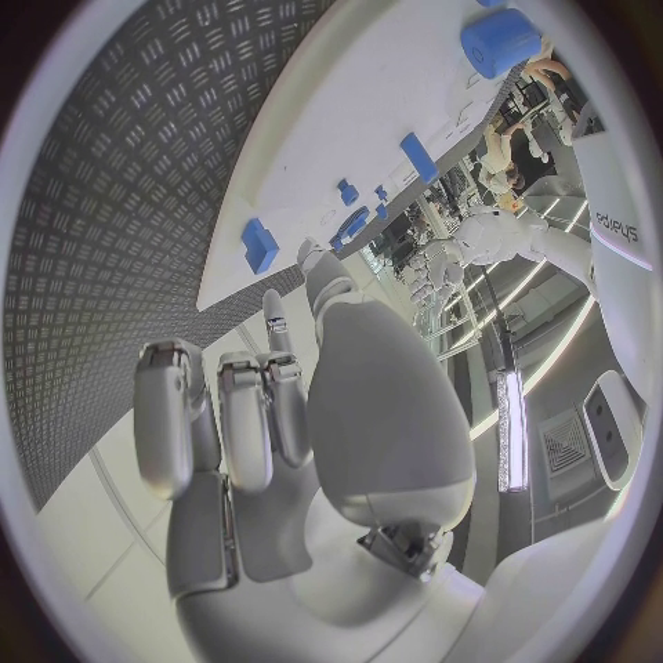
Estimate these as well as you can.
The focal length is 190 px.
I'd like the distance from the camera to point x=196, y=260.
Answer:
Approx. 4.3 in
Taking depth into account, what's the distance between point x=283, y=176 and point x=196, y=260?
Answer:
Approx. 3.0 in
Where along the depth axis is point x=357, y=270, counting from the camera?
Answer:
Approx. 57.7 in
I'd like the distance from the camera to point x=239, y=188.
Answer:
Approx. 3.1 in
